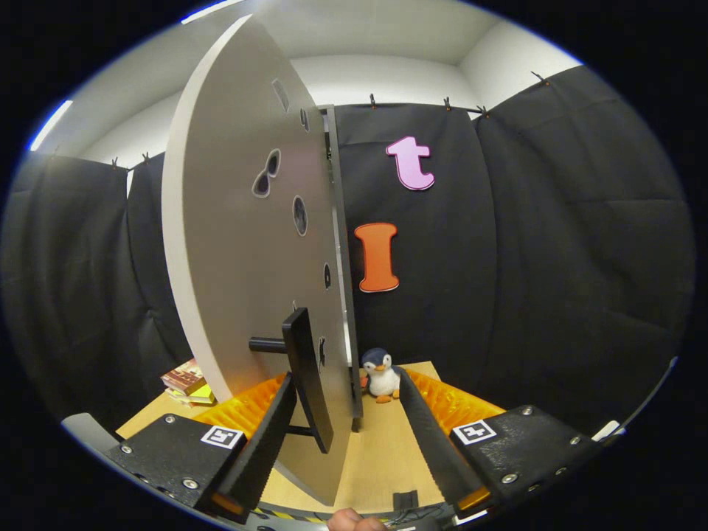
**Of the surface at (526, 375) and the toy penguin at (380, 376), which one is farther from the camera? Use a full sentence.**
Of the toy penguin at (380, 376) and the surface at (526, 375), the more distant from the viewpoint is the surface at (526, 375).

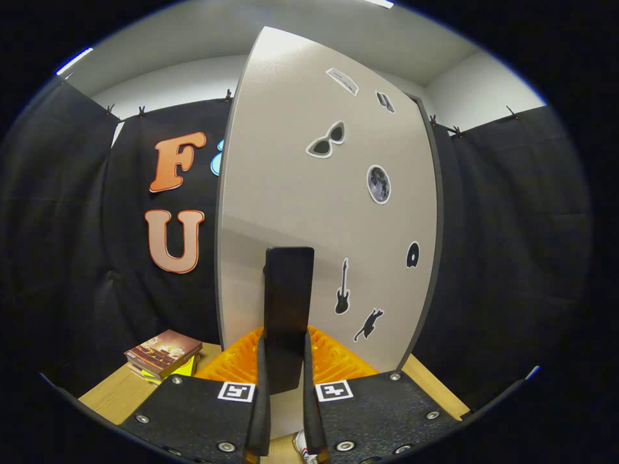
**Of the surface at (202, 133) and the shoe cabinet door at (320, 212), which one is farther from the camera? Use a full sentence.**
Of the shoe cabinet door at (320, 212) and the surface at (202, 133), the more distant from the viewpoint is the surface at (202, 133).

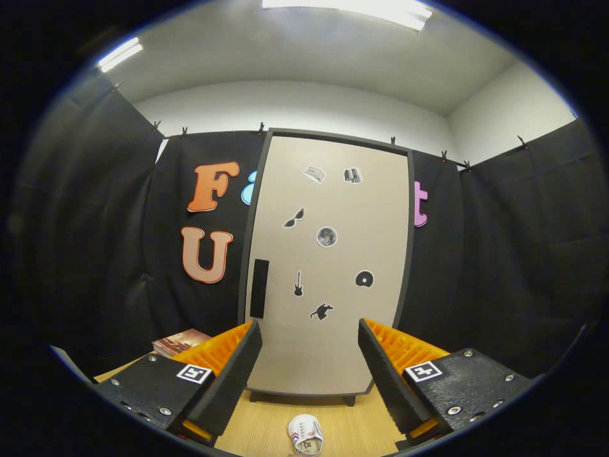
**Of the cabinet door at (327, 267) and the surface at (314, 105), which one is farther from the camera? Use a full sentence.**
Of the surface at (314, 105) and the cabinet door at (327, 267), the more distant from the viewpoint is the surface at (314, 105).

